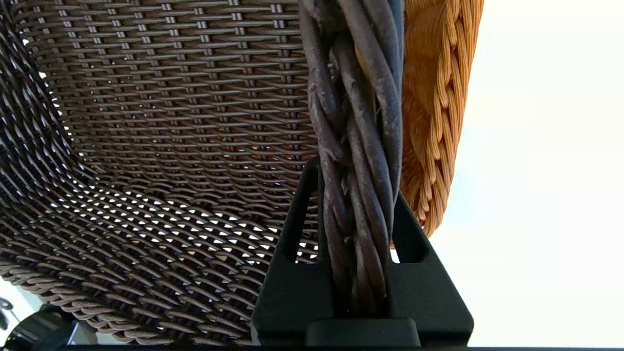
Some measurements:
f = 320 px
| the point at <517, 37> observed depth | 28 centimeters. |
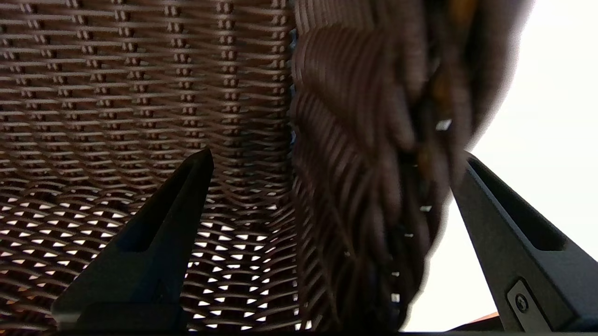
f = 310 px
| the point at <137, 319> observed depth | 6 centimeters. |
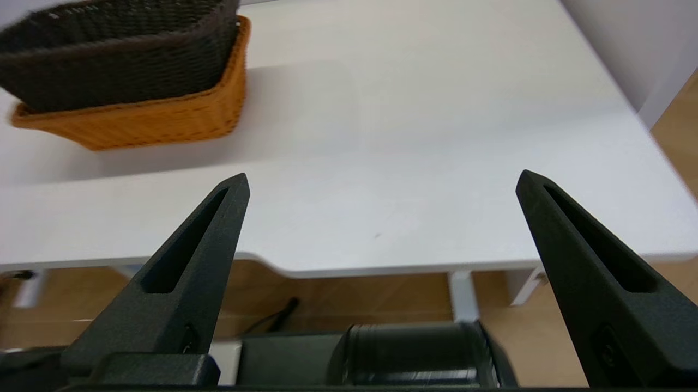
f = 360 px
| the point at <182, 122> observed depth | 48 centimeters. |
